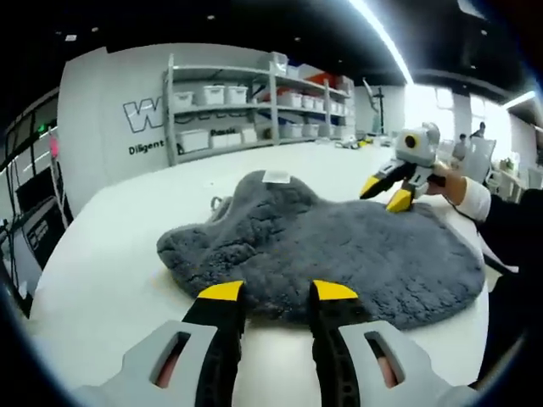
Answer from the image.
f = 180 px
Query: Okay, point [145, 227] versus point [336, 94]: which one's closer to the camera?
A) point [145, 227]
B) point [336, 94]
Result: A)
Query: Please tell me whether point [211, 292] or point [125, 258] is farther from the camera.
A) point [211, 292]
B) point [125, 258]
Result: B)
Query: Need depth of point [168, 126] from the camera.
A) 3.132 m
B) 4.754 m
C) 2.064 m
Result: C)
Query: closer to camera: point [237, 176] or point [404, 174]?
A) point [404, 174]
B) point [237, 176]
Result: A)
